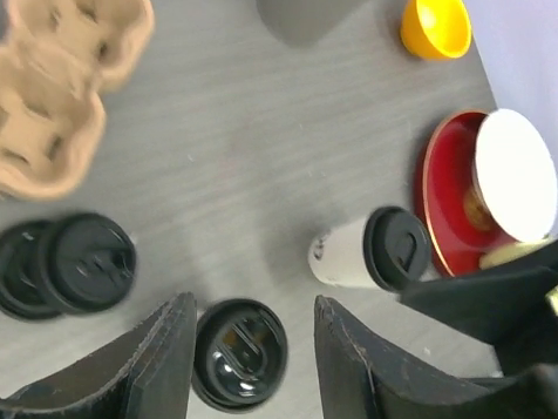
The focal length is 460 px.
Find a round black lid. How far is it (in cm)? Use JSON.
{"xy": [8, 282], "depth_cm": 36.8}
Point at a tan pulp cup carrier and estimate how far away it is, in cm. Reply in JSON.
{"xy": [21, 115], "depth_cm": 38.6}
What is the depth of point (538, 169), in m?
0.749
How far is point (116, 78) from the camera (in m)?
0.389
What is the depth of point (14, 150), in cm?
37.8
